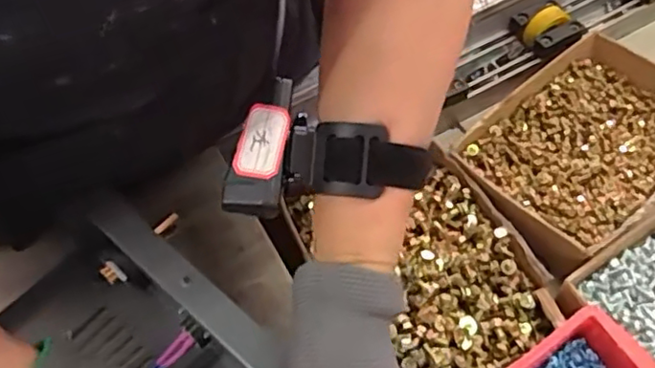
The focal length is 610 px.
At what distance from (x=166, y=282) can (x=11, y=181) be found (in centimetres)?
10.1

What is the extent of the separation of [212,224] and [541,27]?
1.221 ft

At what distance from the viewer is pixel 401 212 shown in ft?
0.976

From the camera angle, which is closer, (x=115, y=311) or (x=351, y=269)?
(x=351, y=269)

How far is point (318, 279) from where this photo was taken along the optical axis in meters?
0.297

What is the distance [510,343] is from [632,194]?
177mm

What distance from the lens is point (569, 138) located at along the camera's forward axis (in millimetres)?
546

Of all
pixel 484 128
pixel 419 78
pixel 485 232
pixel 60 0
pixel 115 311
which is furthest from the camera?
pixel 484 128

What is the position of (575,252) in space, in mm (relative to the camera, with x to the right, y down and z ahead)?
(190, 53, 459)

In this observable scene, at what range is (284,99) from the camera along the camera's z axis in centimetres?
31.8

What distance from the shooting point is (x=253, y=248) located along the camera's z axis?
0.452 m

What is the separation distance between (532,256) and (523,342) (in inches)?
2.59

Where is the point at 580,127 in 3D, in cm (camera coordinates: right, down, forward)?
(23.6, -5.2, 55.0)

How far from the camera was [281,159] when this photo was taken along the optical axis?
311mm

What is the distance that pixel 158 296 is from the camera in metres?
0.423

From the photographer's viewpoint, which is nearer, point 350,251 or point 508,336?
point 350,251

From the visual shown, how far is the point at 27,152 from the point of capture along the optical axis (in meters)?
0.324

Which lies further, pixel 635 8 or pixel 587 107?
pixel 635 8

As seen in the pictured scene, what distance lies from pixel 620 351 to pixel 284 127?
0.287 metres

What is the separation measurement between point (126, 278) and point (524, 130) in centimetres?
35.9

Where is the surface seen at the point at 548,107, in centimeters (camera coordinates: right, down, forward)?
(20.9, -7.3, 56.1)

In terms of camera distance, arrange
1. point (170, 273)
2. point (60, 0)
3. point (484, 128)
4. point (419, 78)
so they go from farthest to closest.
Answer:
1. point (484, 128)
2. point (170, 273)
3. point (419, 78)
4. point (60, 0)

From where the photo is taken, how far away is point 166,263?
0.371 meters
